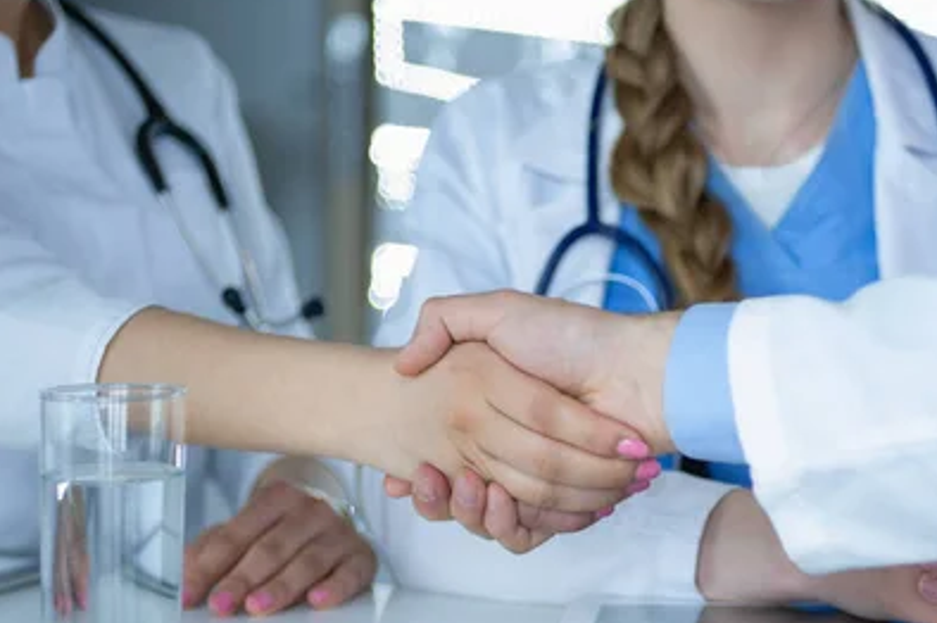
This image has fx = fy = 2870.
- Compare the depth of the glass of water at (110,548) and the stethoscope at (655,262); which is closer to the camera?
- the glass of water
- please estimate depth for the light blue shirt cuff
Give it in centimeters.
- 123 cm
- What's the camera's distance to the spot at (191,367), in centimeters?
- 139 cm
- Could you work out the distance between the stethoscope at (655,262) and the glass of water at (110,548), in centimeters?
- 44 cm
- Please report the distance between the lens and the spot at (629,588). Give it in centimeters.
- 139 cm
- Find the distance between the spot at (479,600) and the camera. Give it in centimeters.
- 139 cm
